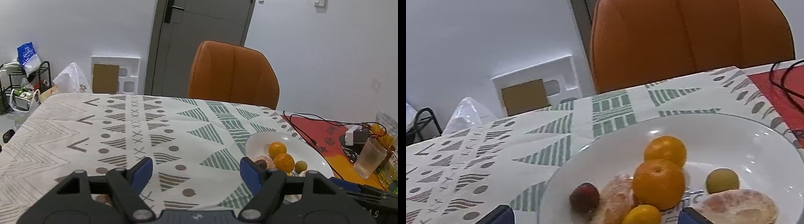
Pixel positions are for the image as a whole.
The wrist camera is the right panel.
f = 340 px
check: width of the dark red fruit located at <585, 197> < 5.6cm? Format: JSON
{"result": true}
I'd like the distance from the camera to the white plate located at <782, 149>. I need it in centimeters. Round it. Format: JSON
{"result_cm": 23}
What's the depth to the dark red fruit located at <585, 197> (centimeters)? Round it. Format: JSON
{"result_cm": 26}
